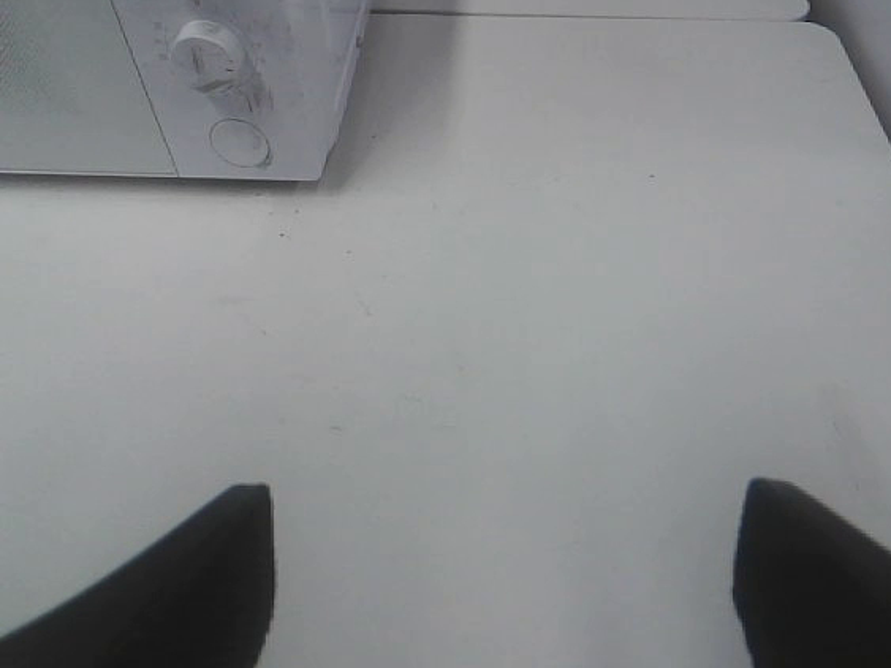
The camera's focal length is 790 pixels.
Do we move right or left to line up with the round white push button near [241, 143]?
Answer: Left
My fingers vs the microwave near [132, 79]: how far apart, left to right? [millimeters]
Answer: 210mm left
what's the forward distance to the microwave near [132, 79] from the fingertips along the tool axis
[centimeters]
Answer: 39.1cm
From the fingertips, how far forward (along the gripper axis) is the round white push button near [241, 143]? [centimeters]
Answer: 41.0cm
